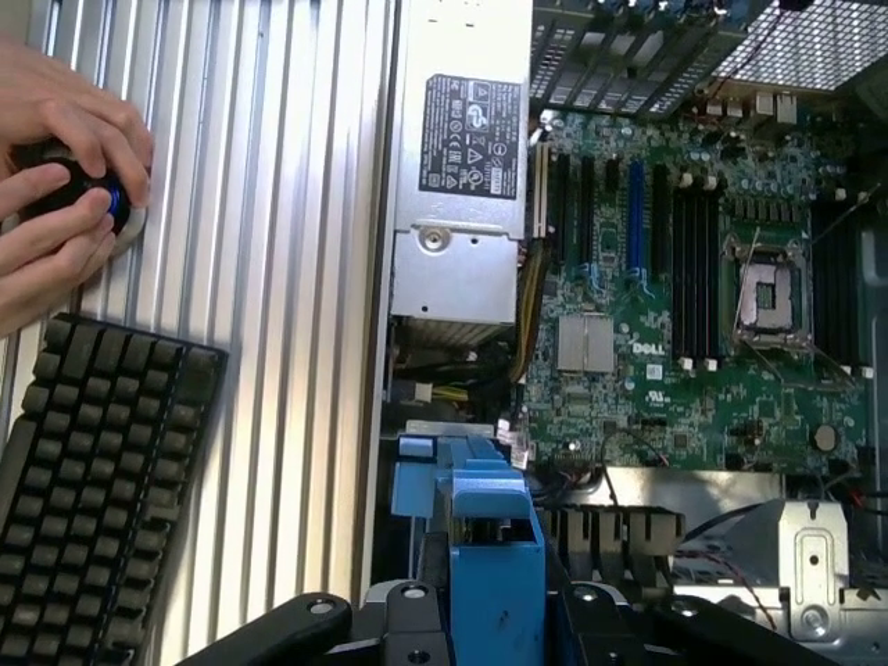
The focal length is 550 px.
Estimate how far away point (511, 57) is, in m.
0.29
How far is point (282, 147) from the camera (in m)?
0.44
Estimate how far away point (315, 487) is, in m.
0.42
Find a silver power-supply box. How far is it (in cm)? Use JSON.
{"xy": [466, 138], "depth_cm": 27.9}
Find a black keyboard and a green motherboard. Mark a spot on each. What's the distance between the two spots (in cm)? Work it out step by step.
Black keyboard: at (97, 484), depth: about 36.9 cm
Green motherboard: at (694, 276), depth: about 43.8 cm
Gap in the image plane: about 46.3 cm
Depth gap = 43.8 - 36.9 = 6.9 cm
Distance = sqrt(gap in the image plane^2 + depth gap^2) = sqrt(46.3^2 + 6.9^2) = 46.8 cm
